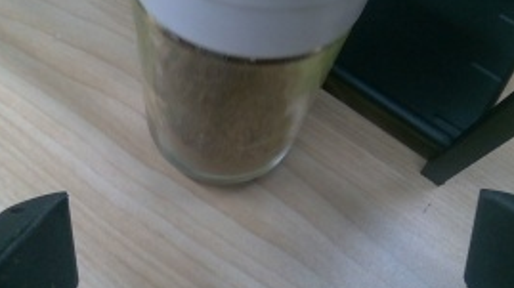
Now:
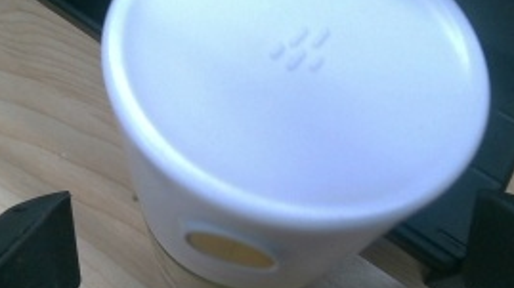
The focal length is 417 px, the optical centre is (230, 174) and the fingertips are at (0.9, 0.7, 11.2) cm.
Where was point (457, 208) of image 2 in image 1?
[455, 97]
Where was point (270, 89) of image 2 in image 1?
out of view
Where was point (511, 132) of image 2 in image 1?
out of view
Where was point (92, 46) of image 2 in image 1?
out of view
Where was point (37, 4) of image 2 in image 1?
out of view
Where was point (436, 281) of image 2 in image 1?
[432, 170]
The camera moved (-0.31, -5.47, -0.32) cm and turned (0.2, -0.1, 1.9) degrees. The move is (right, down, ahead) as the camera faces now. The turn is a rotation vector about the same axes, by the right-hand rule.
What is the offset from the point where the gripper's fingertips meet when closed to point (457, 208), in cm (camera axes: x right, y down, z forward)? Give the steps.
In image 1: (455, 97)
Lens distortion: small
Without the rotation = (455, 97) rotated by (-0.2, 0.1, -1.9) degrees = (453, 91)
Disparity in y = 91 − 208 = -117 px
Pixels from centre = 91 − 174 = -83 px
Depth = (focal length × move down − pixels from centre × move ahead) ÷ disparity = (417 × (-5.47) − (-83) × (-0.32)) ÷ (-117) = (-2280.99 − 26.56) ÷ (-117) = -2307.55 ÷ (-117) = 19.7 cm
Right of the camera = (x − centre x) × depth ÷ focal length = (457 − 230) × 19.7 ÷ 417 = 10.7 cm
Down from the camera = (y − centre y) × depth ÷ focal length = (208 − 174) × 19.7 ÷ 417 = 1.6 cm
Offset = (right, down, depth) − fingertips = (10.7, 1.6, 19.7) − (0.9, 0.7, 11.2) = (9.8, 0.9, 8.5) cm
If I closed now, would that point be between the fingertips? no
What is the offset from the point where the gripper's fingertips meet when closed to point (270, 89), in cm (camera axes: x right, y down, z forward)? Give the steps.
In image 1: out of view, so can't triangulate
Estimated depth ≈ 8.1 cm
Right of the camera = (x − centre x) × depth ÷ focal length = (270 − 230) × 8.1 ÷ 417 = 0.8 cm
Down from the camera = (y − centre y) × depth ÷ focal length = (89 − 174) × 8.1 ÷ 417 = -1.7 cm
Offset = (right, down, depth) − fingertips = (0.8, -1.7, 8.1) − (0.9, 0.7, 11.2) = (-0.1, -2.4, -3.1) cm
If I closed now, would that point be between the fingertips? no
